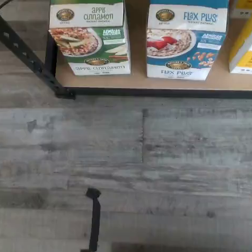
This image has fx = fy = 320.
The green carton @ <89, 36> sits 21.3 in from the camera.
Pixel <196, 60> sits 23.5 in from the camera.
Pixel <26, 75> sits 32.3 in from the camera.
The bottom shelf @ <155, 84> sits 27.8 in from the camera.
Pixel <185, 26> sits 20.0 in from the camera.
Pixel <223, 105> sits 30.0 in from the camera.
